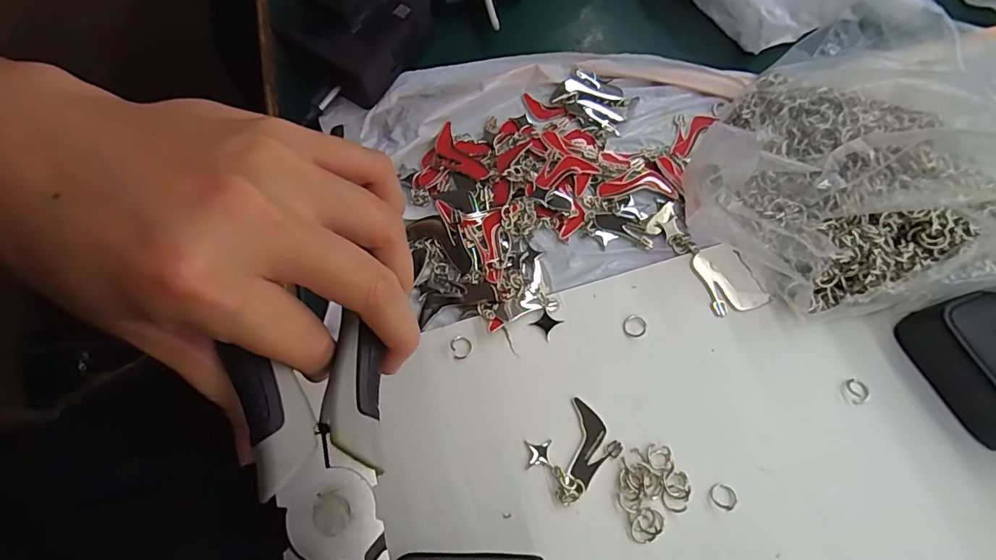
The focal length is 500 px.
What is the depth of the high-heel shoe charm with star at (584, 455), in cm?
25.2
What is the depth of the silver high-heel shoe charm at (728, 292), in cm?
28.3
